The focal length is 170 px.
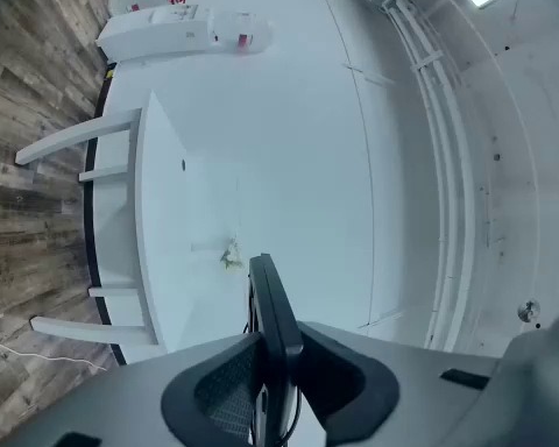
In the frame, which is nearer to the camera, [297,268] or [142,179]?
[142,179]

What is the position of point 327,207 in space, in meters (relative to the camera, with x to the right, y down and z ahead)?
(0.378, -0.126, 1.352)

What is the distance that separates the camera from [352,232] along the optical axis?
1417 mm

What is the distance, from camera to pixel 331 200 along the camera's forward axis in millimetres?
1363

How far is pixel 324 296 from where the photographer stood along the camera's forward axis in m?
1.343

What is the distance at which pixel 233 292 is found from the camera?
3.755 feet

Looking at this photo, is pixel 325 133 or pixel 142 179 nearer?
pixel 142 179

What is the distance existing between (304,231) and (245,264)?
49.7 centimetres

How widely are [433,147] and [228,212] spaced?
6.984 feet

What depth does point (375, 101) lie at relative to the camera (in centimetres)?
154.2

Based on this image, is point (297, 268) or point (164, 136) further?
point (297, 268)

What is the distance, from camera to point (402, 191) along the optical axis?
5.263ft

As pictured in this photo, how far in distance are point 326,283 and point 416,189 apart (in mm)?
1473

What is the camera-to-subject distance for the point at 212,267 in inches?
43.78

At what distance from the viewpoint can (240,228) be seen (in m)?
1.170

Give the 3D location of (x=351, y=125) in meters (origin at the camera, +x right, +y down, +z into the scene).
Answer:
(0.642, -0.900, 1.436)

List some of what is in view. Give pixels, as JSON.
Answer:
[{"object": "keyboard", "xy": [277, 318]}]

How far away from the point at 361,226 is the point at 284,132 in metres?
0.995
